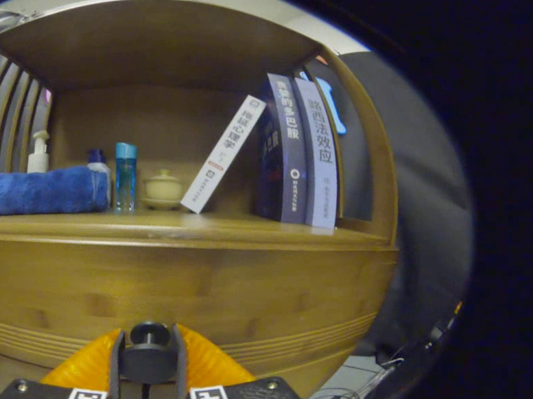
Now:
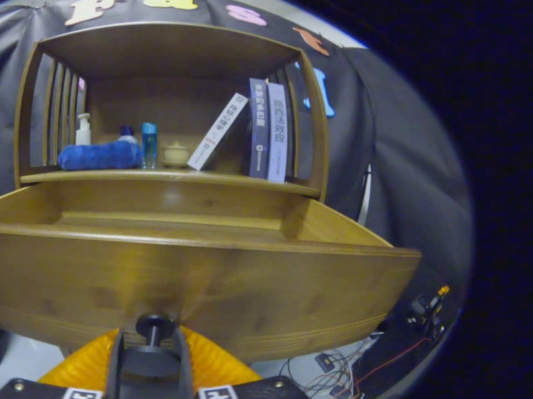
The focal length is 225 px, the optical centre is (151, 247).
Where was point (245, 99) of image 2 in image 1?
[263, 103]
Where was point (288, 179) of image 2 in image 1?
[338, 223]
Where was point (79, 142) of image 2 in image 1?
[28, 170]
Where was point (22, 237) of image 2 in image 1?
moved
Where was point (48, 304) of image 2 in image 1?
moved
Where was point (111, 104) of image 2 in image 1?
[83, 123]
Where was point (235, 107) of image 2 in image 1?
[250, 114]
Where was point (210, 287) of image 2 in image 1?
moved
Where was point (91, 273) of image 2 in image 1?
moved
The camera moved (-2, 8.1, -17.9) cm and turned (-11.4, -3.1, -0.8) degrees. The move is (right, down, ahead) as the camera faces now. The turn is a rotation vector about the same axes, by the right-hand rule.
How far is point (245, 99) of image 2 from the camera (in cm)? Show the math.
In image 1: (263, 103)
Lens distortion: too large to triangulate
Depth by eye: about 36.1 cm
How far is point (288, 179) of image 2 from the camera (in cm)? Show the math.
In image 1: (338, 223)
Lens distortion: too large to triangulate
Depth by eye: about 39.0 cm
